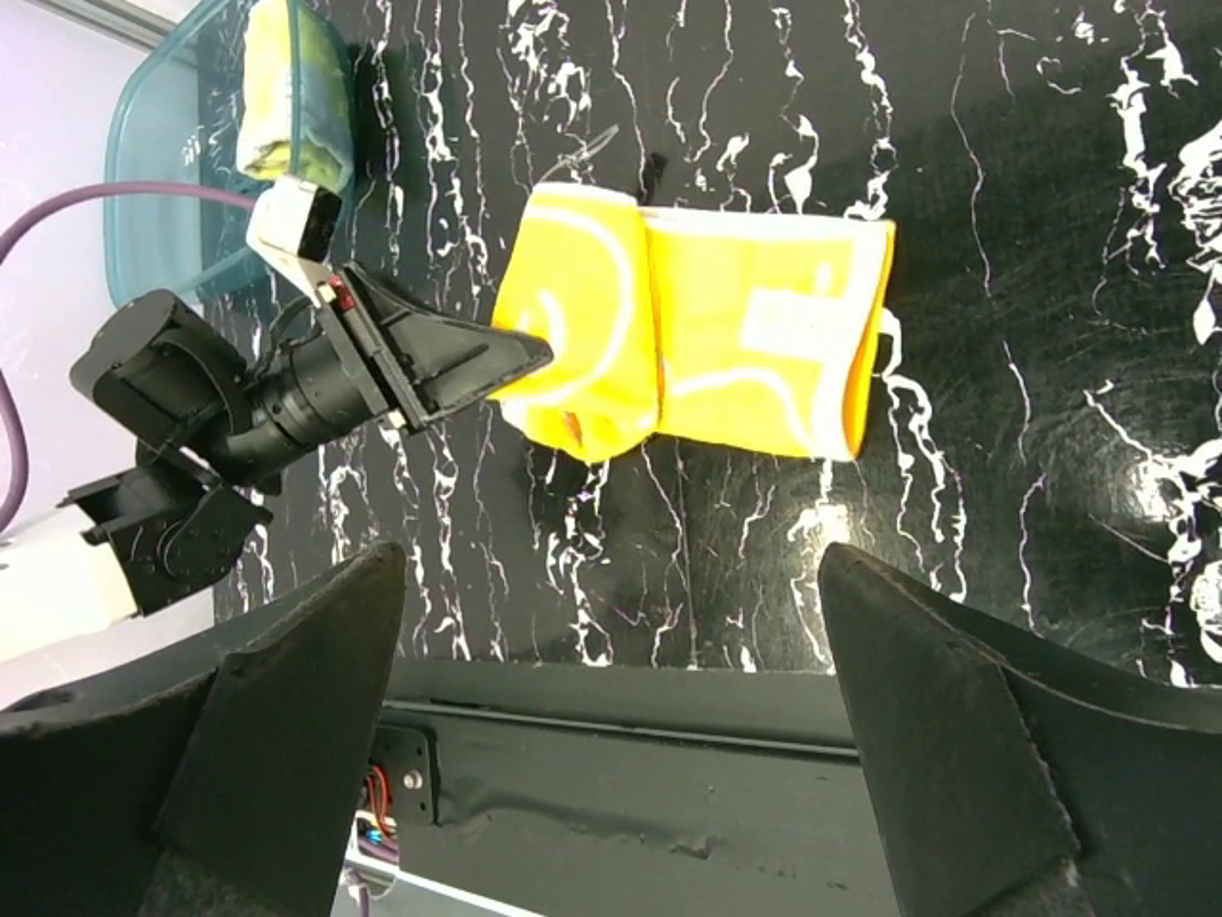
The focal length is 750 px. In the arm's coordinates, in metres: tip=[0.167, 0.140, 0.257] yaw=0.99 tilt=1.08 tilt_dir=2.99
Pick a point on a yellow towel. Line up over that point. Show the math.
Yellow towel: at (707, 325)
Spot straight below the gripper: (951, 531)
Error right in the picture ≈ -0.118 m
Error up in the picture ≈ 0.112 m
Picture right, in the arm's axes = (cos(yaw), sin(yaw)) = (cos(0.99), sin(0.99)) = (0.549, 0.836)
Picture up, in the arm's axes = (-sin(yaw), cos(yaw)) = (-0.836, 0.549)
Move = error right * picture right + error up * picture up = -0.118 * (0.549, 0.836) + 0.112 * (-0.836, 0.549) = (-0.158, -0.037) m
Target = tip + move = (0.167, 0.140) + (-0.158, -0.037) = (0.009, 0.103) m
Distance to move = sqrt((-0.158)^2 + (-0.037)^2) = 0.162 m
Lined up already (within 0.02 m)? 0.162 >= 0.02, so no
